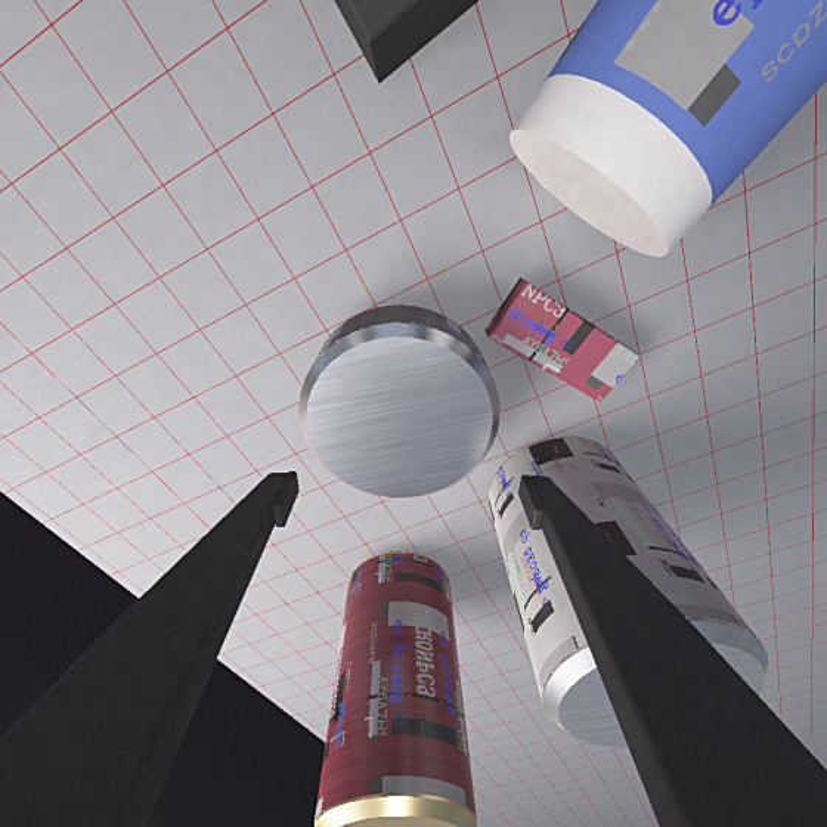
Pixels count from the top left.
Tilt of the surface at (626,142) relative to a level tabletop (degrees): 20 deg
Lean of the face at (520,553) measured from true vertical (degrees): 0 deg
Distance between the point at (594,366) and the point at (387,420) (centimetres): 10 centimetres
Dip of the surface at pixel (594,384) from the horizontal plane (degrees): 0 deg
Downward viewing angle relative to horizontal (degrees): 61 deg
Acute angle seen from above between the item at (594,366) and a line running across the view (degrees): 30 deg
